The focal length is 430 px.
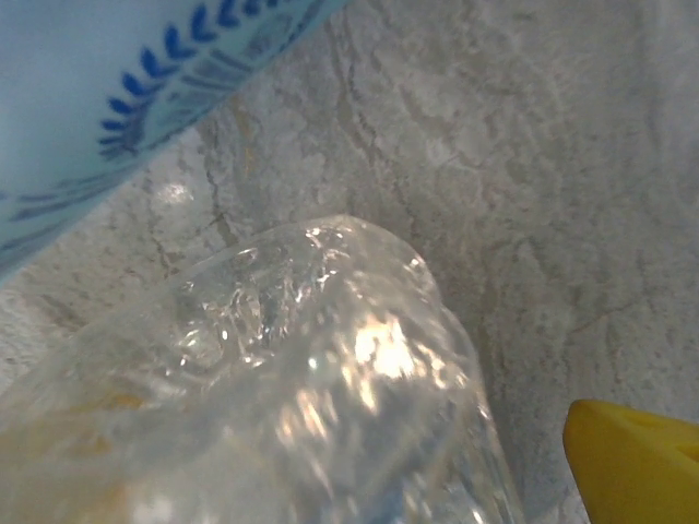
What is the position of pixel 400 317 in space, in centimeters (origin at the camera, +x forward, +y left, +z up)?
(9.1, -1.1, -1.2)

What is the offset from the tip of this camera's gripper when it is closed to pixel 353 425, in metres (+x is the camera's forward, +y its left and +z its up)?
(0.001, 0.001, 0.000)

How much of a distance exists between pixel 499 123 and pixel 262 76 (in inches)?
1.73

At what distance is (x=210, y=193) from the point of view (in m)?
0.081

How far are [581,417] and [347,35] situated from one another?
0.286ft

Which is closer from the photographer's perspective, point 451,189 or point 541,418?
point 451,189

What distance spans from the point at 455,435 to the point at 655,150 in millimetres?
74

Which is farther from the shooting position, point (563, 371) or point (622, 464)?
point (563, 371)

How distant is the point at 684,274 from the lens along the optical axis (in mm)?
93

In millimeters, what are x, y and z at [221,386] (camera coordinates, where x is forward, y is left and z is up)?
(90, 27, -26)

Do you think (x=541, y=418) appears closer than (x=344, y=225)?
No

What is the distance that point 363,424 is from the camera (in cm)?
9.4

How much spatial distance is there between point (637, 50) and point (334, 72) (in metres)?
0.055

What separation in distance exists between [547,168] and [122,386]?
3.80 inches

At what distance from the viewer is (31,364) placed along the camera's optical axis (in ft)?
0.298

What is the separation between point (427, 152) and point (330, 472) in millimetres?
72

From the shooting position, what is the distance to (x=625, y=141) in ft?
0.268

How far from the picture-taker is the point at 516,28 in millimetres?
74

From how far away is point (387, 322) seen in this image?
3.58 inches

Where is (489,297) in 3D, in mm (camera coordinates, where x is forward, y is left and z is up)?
(92, -30, -8)

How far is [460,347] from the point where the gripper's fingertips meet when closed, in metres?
0.029

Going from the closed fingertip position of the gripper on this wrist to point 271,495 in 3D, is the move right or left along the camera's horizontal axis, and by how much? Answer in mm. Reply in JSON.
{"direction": "left", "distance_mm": 18}

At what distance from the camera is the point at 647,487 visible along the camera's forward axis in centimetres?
7.0

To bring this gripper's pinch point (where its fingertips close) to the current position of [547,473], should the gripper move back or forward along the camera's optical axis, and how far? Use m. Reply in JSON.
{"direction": "forward", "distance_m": 0.018}

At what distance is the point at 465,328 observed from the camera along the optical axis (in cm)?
9.4
